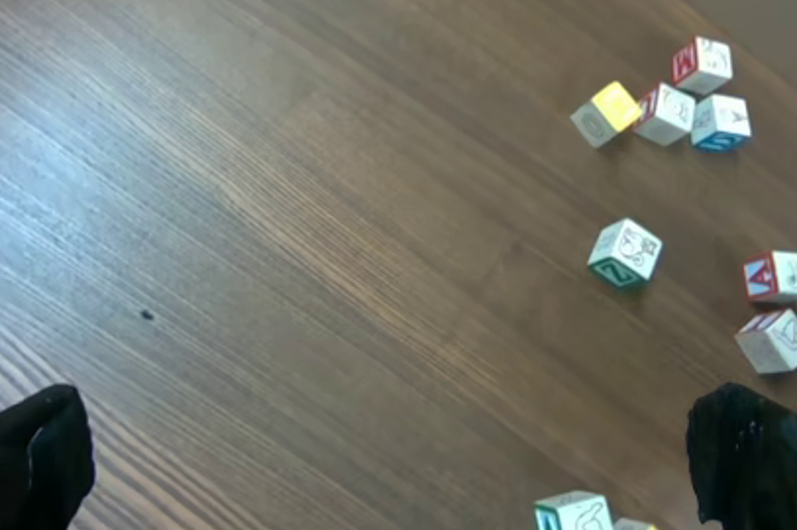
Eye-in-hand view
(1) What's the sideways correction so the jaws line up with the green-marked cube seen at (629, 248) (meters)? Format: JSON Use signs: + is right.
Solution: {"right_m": 0.144}
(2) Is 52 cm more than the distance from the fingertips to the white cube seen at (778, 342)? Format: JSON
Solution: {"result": true}
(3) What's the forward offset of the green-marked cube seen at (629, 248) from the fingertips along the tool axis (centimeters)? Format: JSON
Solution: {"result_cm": 27.7}
